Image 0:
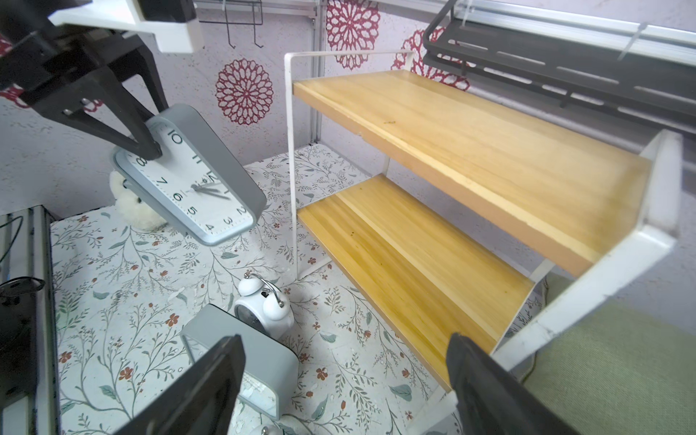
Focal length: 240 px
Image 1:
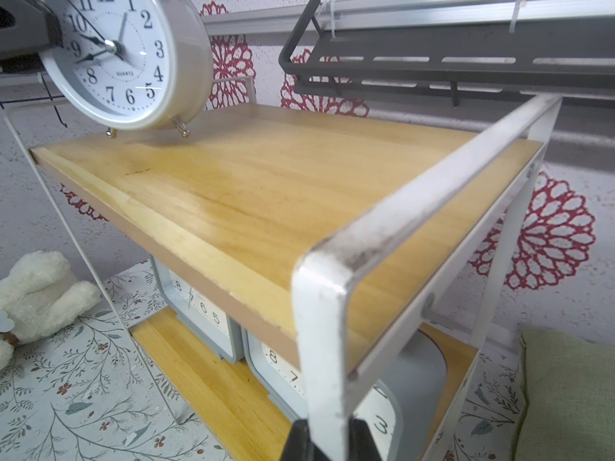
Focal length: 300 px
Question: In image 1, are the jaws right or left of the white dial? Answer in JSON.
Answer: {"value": "right"}

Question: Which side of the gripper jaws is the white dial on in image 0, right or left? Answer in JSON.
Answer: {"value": "left"}

